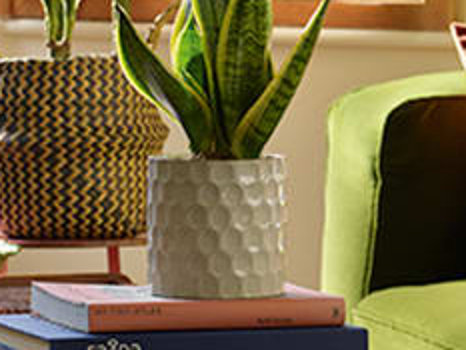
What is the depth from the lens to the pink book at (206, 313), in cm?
310.7
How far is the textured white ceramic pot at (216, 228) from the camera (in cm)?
317.6
